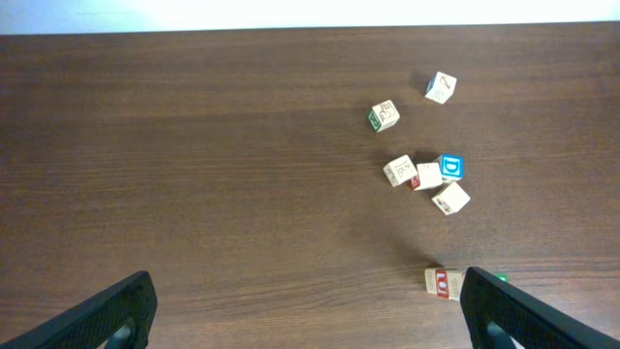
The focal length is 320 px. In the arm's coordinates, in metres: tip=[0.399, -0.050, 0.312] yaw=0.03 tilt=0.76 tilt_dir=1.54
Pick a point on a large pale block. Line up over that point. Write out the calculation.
Large pale block: pixel (399, 170)
Where the gripper would land: (295, 275)
Error right in the picture ≈ 0.137 m
Error up in the picture ≈ 0.135 m
Picture right, in the arm's axes = (cos(yaw), sin(yaw)) = (cos(0.03), sin(0.03)) = (1.000, 0.030)
Picture up, in the arm's axes = (-sin(yaw), cos(yaw)) = (-0.030, 1.000)
Move = error right * picture right + error up * picture up = 0.137 * (1.000, 0.030) + 0.135 * (-0.030, 1.000) = (0.133, 0.139) m
New position = tip + move = (0.399, -0.050) + (0.133, 0.139) = (0.532, 0.089) m
Distance to move = sqrt(0.133^2 + 0.139^2) = 0.192 m
Lined up already (within 0.02 m)? 0.192 >= 0.02, so no
